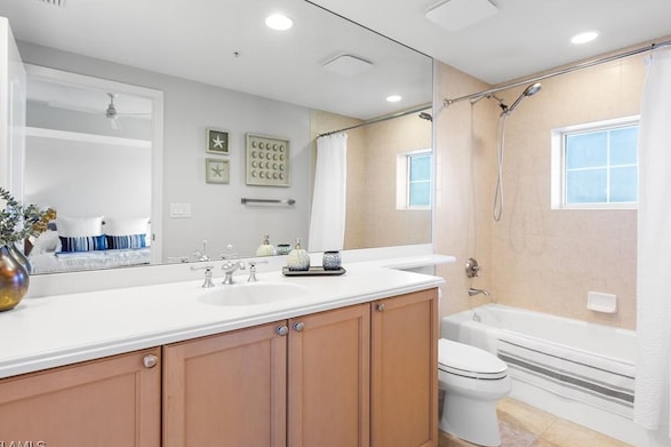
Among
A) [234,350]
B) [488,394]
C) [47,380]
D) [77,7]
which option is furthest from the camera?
[488,394]

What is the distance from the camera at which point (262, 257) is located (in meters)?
1.84

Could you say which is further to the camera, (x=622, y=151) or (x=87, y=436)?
(x=622, y=151)

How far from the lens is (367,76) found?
90.8 inches

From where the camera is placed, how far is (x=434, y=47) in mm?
2438

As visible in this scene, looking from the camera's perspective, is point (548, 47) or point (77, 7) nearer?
point (77, 7)

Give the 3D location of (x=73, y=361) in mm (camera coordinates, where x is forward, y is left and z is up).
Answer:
(840, 612, -323)

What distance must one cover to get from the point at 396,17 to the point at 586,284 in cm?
224

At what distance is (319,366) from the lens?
1292mm

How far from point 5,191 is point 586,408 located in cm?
295

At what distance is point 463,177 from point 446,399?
164 cm

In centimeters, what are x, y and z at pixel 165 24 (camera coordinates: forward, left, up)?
(159, 77, 89)

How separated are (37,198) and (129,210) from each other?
298mm

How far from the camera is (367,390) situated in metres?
1.43

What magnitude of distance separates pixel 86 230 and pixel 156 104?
23.3 inches

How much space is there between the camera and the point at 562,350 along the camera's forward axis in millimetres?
2154

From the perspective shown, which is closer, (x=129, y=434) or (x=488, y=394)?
(x=129, y=434)

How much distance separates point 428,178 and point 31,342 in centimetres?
235

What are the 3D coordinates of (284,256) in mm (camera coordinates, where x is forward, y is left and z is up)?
(1915, 275, -176)

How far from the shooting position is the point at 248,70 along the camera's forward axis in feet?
5.93

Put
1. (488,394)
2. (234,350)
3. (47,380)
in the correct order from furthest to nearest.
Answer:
(488,394)
(234,350)
(47,380)

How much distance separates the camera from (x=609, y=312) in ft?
8.10

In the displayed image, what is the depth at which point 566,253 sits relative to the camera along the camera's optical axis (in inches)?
106
